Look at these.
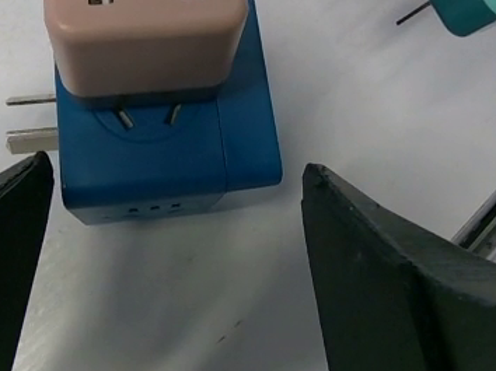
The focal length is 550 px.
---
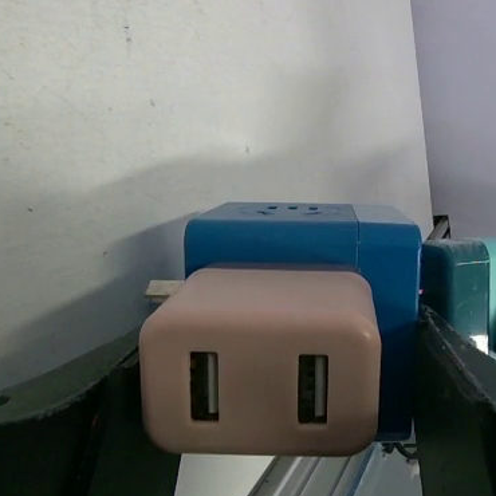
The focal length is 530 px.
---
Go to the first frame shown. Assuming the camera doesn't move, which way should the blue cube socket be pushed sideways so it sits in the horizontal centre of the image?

Right

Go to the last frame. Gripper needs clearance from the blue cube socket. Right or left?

Left

